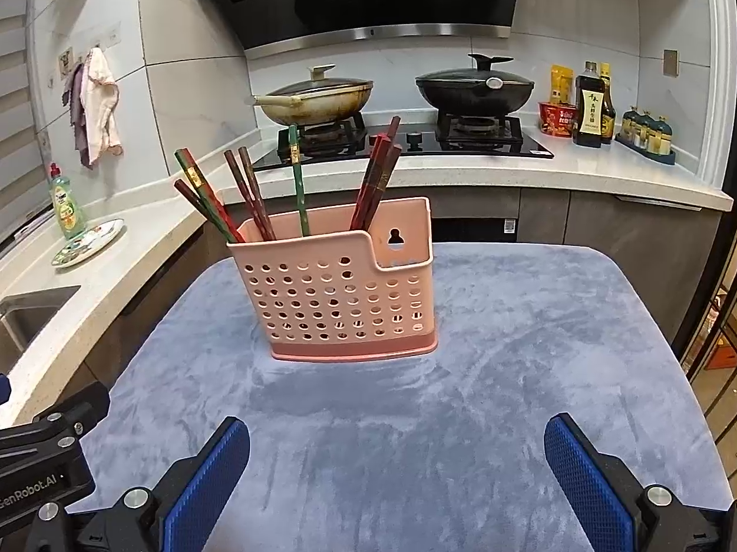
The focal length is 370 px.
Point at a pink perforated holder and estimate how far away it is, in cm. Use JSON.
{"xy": [337, 293], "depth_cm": 32.7}
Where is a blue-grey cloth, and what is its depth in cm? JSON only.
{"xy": [396, 535], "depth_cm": 23.1}
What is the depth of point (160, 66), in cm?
57.8
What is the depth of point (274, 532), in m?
0.236
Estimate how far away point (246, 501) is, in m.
0.257
